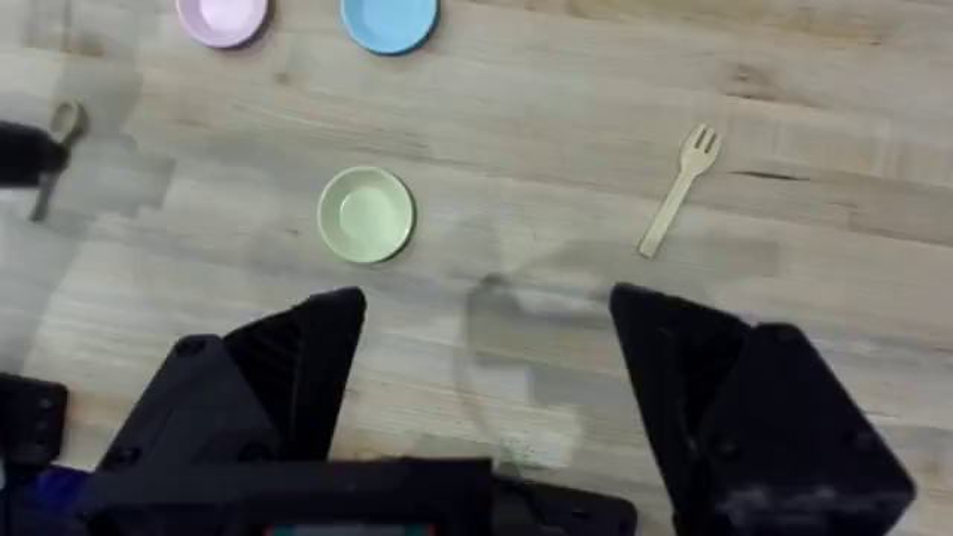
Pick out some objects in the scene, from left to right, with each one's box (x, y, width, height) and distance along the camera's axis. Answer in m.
- green bowl: [317, 167, 98, 97], 0.451 m
- wooden fork: [639, 124, 82, 134], 0.431 m

